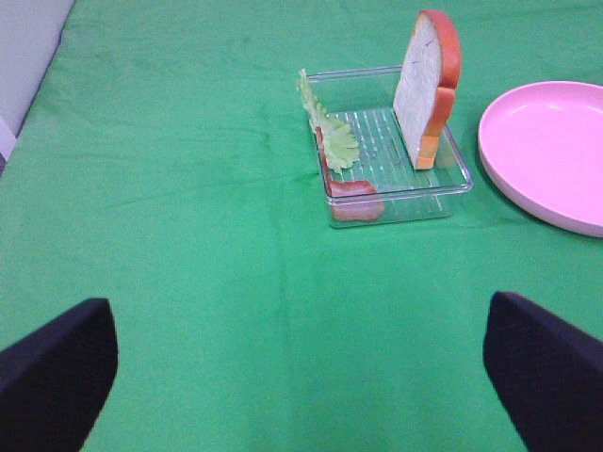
Estimate the real-world distance between the spot at (55, 245) and the bread slice near (429, 85). [millimeters]
=> 381
For this image, is the camera closer to the spot at (204, 384) or not, when compared with the bread slice near (429, 85)? Reply YES or NO.
=> YES
How far are the spot at (204, 384) and the spot at (105, 137) from each other? [millimeters]
=> 320
Along the viewing direction, how far away is the spot at (55, 245)? [millimeters]
=> 441
